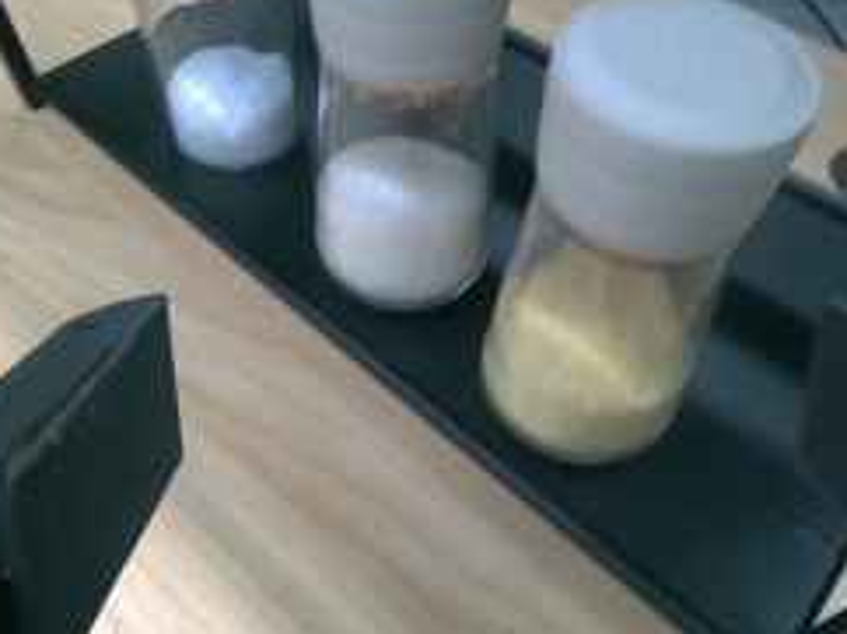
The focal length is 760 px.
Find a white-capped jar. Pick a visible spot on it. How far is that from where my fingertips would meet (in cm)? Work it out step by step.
Where the fingertips would meet: pixel (475, 321), depth ≈ 11.2 cm
White-capped jar: pixel (680, 82), depth ≈ 15.1 cm
Ahead = object depth - fingertip depth = 15.1 - 11.2 = 3.9 cm
Right of the fingertips ≈ 4.4 cm
Down from the fingertips ≈ -4.5 cm
Total distance = √(ahead² + right² + down²) = √(3.9² + 4.4² + (-4.5)²) = 7.4 cm
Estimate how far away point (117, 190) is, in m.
0.323
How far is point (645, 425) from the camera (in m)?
0.225
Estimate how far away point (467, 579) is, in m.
0.227
